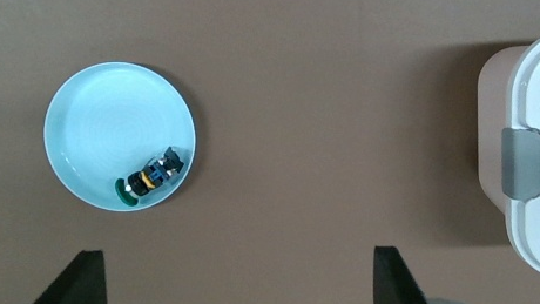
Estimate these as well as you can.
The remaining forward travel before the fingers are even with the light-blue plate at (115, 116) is 15.7 inches.
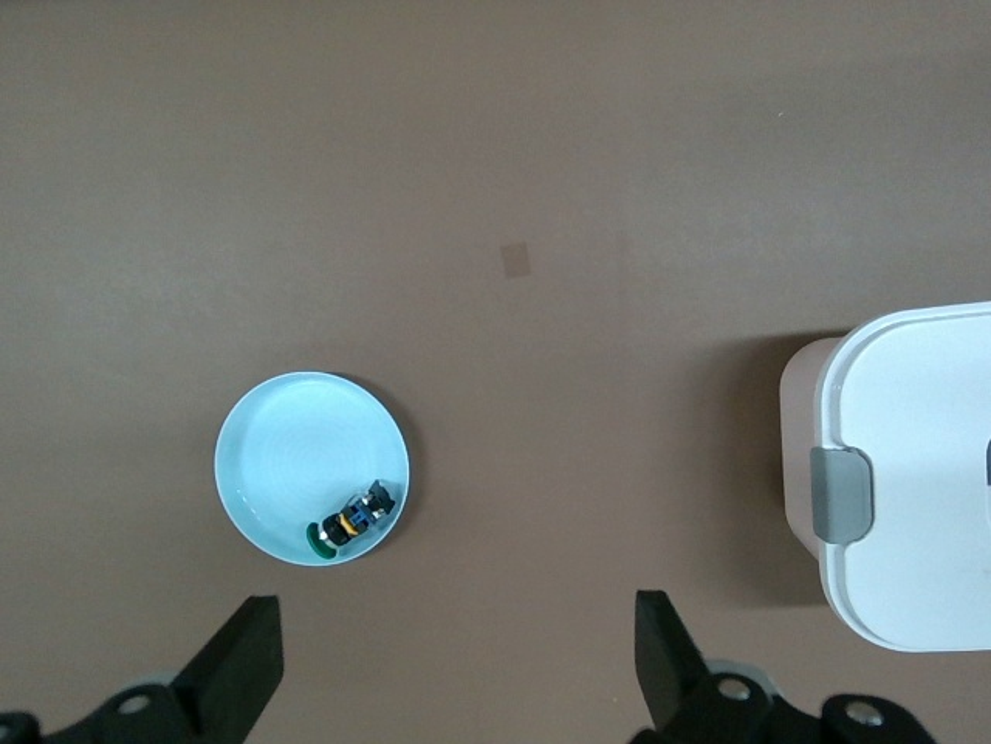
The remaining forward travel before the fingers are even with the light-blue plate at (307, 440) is 16.0 inches.
